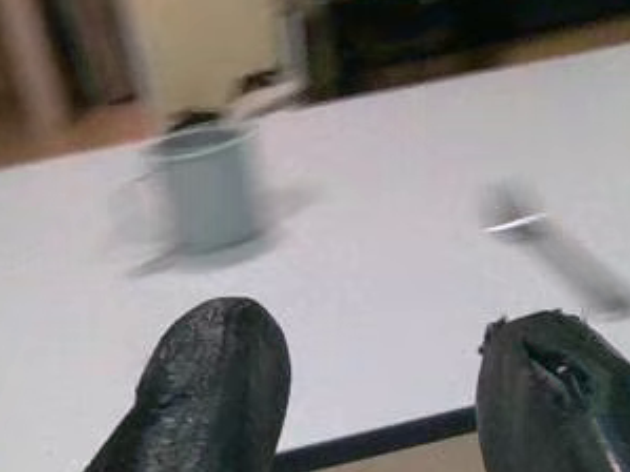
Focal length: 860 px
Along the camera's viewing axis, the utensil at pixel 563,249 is 0.52 m out.
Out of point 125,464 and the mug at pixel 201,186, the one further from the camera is the mug at pixel 201,186.
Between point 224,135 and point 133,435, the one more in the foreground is point 133,435.
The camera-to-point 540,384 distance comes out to 0.08 m.
